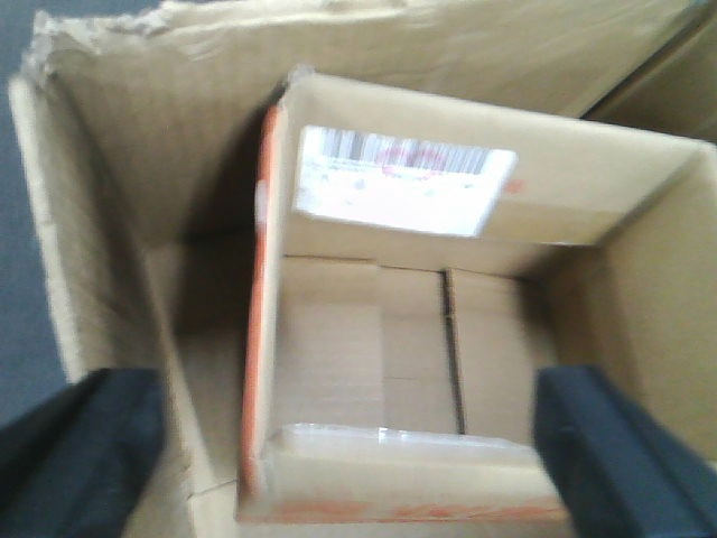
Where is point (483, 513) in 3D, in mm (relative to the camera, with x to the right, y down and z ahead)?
(51, 100, 207)

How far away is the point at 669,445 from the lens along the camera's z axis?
7.5 centimetres

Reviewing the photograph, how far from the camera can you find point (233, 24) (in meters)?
0.175

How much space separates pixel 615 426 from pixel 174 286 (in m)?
0.271

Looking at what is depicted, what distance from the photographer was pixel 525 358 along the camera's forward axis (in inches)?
13.96

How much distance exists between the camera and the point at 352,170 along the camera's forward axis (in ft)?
0.805

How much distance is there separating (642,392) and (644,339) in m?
0.028

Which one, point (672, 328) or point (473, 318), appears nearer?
point (672, 328)

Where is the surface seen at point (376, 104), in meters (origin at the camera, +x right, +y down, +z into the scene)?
(0.013, -0.055, 0.217)

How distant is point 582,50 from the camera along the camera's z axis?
247mm

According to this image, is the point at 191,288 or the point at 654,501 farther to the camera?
the point at 191,288

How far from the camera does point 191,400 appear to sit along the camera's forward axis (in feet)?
0.960

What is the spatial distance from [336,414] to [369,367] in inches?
1.30

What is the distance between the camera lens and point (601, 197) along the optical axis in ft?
0.908

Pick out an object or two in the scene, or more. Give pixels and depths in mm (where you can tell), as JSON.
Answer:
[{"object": "small box", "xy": [381, 336], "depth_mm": 340}, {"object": "open big box", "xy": [101, 224]}]

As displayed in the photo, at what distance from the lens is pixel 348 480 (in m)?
0.165

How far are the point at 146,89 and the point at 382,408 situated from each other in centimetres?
21.0
